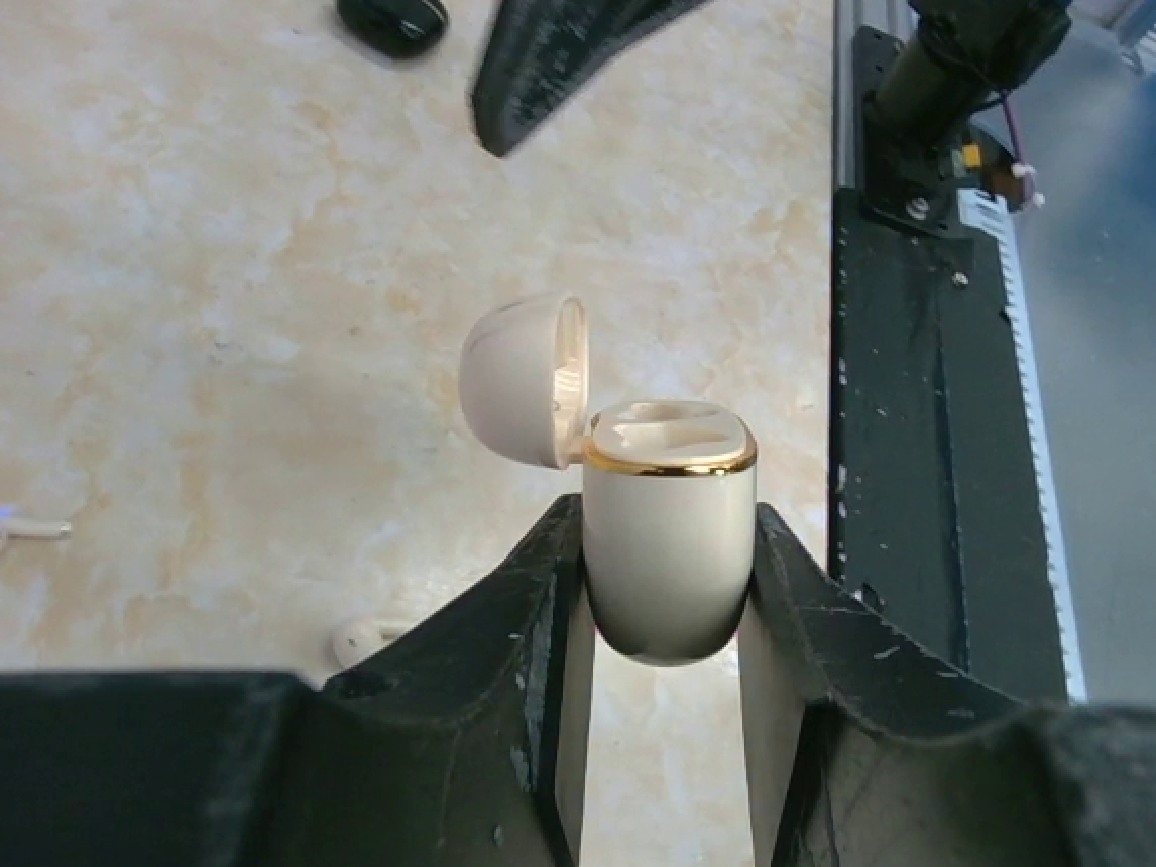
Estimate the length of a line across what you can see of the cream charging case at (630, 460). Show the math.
Real span ≈ 5.5 cm
Endpoints: (528, 300), (736, 627)
Apparent span = √((736 - 528)² + (627 - 300)²) = 388 px
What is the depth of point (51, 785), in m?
0.031
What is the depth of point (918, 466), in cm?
43.4
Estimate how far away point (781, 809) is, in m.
0.082
